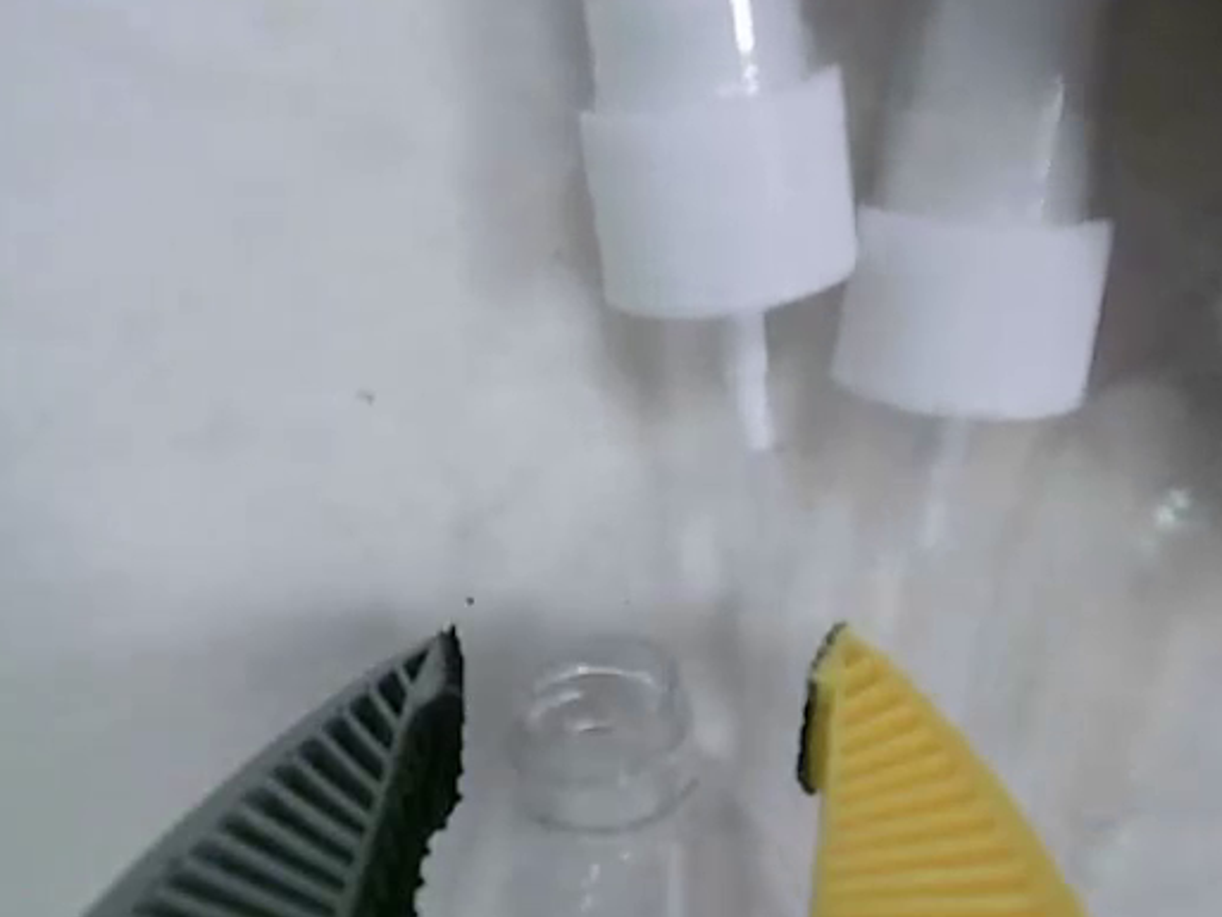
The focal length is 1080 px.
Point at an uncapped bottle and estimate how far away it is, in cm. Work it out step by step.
Position in the image: (599, 768)
Opposite edges: (496, 857), (761, 857)
Apparent size = 761 - 496 = 265 px
Physical size: about 4.2 cm
Distance from the camera = focal length * physical size / apparent size = 1080 * 4.2 / 265 = 17.1 cm
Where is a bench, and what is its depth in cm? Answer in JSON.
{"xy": [75, 291], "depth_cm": 12.2}
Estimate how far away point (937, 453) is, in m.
0.138
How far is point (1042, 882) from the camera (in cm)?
9.2
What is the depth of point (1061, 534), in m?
0.142
